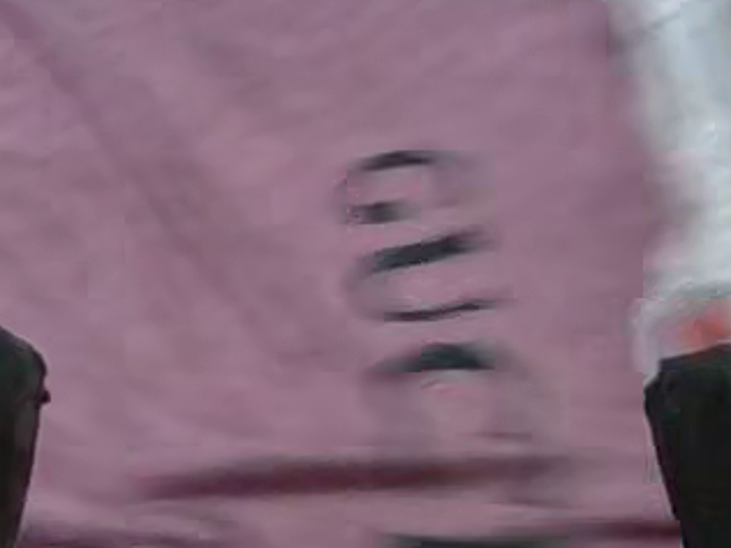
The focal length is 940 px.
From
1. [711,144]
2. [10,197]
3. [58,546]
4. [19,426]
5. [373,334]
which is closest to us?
[19,426]

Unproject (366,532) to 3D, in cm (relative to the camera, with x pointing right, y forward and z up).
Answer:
(0.0, 22.6, -6.2)

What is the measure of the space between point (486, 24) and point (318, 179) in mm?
116

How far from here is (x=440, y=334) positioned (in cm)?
27.7

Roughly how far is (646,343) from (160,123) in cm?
20.0

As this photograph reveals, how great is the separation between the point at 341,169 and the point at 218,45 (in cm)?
11.2

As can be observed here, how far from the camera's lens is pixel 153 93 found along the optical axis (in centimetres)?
38.6

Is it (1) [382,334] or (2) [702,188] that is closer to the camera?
(1) [382,334]

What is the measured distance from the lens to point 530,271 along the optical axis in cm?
29.8

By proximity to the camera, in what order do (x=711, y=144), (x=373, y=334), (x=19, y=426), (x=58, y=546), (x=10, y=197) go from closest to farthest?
(x=19, y=426) < (x=58, y=546) < (x=373, y=334) < (x=10, y=197) < (x=711, y=144)

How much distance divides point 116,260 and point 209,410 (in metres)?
0.080

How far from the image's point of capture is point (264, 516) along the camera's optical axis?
225 millimetres

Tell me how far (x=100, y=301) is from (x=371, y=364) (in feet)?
0.290

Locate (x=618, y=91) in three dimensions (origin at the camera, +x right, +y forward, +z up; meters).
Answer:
(0.091, 0.360, 0.066)

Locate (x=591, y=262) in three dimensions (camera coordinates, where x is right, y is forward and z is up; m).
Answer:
(0.069, 0.302, 0.003)

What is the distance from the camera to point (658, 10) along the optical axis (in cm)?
47.8

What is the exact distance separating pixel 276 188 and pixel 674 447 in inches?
9.78

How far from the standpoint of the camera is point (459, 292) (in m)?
0.291

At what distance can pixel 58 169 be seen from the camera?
347 millimetres

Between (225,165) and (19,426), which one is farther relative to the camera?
(225,165)

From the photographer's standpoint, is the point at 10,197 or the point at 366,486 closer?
the point at 366,486

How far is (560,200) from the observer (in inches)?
12.61

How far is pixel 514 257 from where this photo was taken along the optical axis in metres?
0.302
